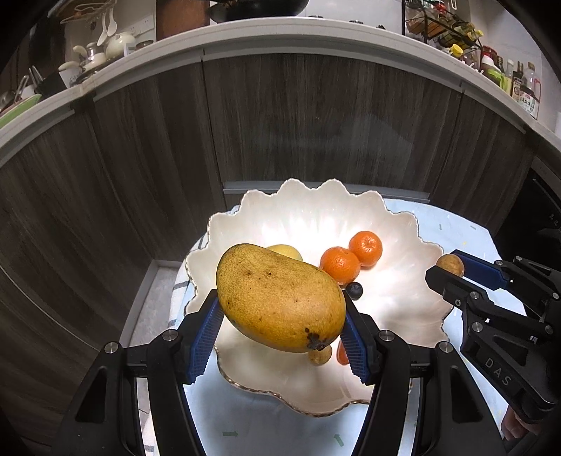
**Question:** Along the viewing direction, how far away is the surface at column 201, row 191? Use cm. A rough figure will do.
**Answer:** 54

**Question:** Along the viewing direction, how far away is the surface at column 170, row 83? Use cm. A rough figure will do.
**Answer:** 33

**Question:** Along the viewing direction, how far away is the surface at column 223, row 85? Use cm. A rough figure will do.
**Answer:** 35

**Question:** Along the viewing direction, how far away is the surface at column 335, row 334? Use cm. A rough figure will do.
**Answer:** 9

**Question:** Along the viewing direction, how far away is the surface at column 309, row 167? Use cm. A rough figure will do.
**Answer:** 48

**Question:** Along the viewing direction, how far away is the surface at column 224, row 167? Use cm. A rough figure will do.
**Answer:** 49

